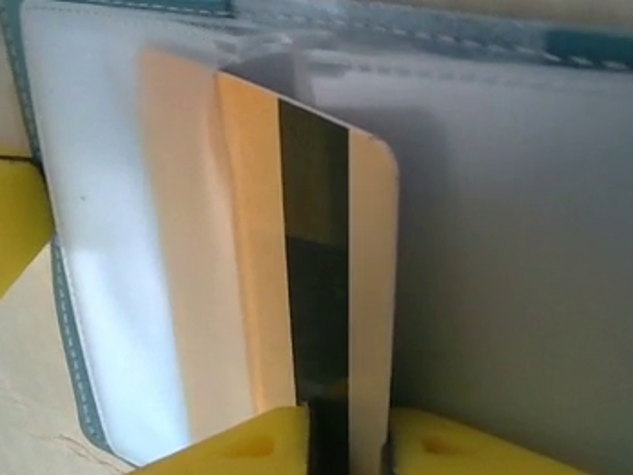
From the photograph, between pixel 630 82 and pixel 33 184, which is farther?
pixel 33 184

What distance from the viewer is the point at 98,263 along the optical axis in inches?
5.26

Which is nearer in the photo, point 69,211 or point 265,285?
point 265,285

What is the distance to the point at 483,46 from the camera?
0.071m

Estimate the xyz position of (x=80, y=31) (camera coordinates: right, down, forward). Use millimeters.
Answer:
(-37, -33, 111)

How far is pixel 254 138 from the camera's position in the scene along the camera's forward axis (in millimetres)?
89

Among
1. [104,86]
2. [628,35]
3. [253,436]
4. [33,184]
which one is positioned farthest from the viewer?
[33,184]

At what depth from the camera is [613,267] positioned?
7.2 centimetres

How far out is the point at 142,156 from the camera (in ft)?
0.371

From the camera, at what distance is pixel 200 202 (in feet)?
0.343

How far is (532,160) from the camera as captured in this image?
72 mm

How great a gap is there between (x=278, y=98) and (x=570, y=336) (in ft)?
0.139

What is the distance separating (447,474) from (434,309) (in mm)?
20

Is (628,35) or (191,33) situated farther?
(191,33)

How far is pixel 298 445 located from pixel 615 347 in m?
0.036

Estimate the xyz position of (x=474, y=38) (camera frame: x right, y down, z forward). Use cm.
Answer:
(1.6, -2.0, 7.1)

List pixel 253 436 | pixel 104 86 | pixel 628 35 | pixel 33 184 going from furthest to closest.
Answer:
pixel 33 184 → pixel 104 86 → pixel 253 436 → pixel 628 35

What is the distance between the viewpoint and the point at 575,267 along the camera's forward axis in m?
0.074

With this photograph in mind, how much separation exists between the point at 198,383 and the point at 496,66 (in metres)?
0.079

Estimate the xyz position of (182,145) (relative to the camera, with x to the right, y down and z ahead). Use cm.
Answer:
(-1.9, -1.3, 10.4)

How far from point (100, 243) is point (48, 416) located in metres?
0.085

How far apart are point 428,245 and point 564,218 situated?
0.055ft

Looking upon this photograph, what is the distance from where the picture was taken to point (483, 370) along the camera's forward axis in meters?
0.086
